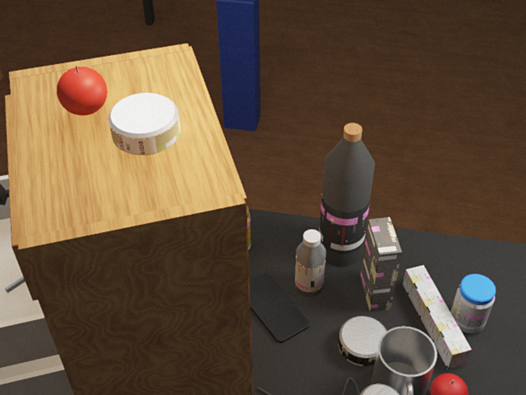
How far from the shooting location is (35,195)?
2.728ft

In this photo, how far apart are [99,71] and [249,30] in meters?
1.689

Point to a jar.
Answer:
(473,303)

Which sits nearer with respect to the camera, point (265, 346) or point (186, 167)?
point (186, 167)

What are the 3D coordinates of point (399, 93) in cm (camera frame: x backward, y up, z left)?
(-313.7, 45.0, -58.9)

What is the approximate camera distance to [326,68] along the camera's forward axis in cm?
326.7

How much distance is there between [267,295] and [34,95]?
586mm

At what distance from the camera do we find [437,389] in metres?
1.164

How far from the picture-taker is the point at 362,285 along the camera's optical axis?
4.489 feet

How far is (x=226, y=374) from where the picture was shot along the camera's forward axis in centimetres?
106.4

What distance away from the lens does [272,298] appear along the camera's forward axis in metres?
1.340

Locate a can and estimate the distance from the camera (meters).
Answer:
(144, 123), 0.865 meters

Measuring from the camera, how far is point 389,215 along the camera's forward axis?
263.5 cm

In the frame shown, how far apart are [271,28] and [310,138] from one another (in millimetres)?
824

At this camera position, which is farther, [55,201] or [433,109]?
[433,109]

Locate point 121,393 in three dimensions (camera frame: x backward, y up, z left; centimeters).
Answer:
(-102.4, -27.7, 20.1)

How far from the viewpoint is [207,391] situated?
3.555ft

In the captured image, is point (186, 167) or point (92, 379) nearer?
point (186, 167)

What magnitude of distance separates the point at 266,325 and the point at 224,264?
44.0 cm
